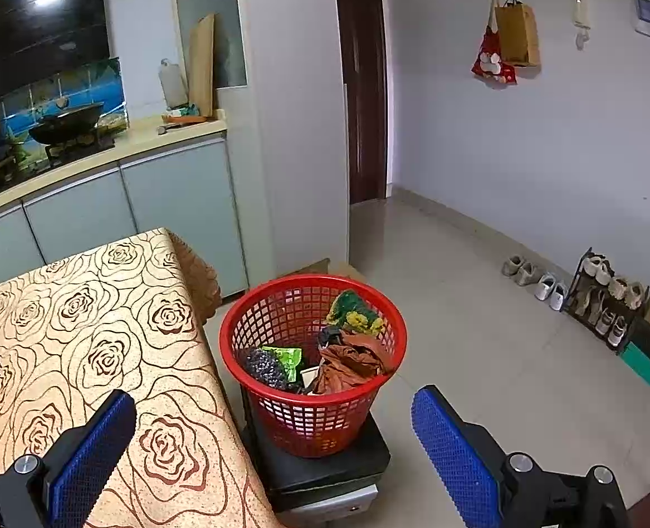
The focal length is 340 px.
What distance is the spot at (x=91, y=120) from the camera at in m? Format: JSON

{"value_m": 0.99}

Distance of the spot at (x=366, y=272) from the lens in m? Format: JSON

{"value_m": 1.68}

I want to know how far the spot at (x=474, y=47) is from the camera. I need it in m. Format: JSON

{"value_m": 1.50}

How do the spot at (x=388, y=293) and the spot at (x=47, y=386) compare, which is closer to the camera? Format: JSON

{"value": "spot at (x=47, y=386)"}

